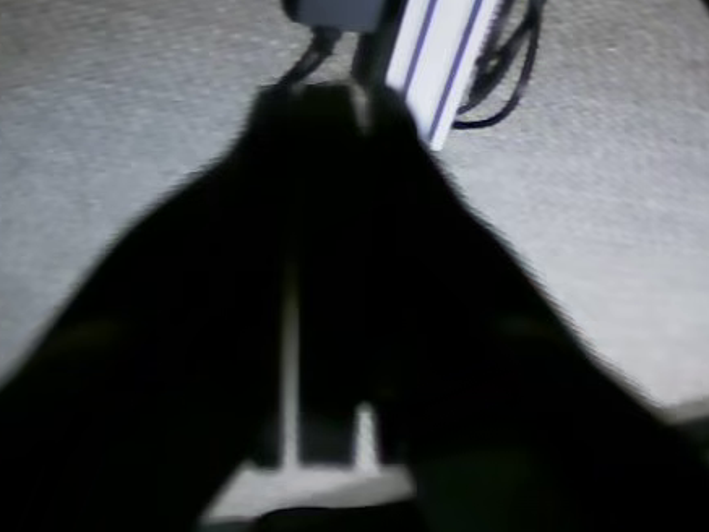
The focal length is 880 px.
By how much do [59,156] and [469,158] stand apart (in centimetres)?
35.5

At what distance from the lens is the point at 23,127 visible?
0.724 metres

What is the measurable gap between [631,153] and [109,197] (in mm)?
463

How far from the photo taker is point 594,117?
2.421ft

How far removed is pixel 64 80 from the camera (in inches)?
27.12

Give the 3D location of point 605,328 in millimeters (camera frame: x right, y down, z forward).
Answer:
(269, 66, 956)

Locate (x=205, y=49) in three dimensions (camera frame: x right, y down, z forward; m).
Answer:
(-0.115, -0.168, 0.671)

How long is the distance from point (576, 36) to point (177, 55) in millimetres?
310

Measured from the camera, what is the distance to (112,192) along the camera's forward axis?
78.0cm

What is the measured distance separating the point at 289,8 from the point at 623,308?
0.520 metres

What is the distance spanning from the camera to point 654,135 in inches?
29.70

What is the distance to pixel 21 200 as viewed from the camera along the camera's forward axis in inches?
30.87

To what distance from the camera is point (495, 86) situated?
69.1cm

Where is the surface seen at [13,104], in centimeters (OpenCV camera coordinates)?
(-27.8, -13.2, 70.7)

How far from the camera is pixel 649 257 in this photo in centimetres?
87.1

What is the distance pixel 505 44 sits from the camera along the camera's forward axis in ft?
2.181

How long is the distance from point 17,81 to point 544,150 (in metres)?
0.442
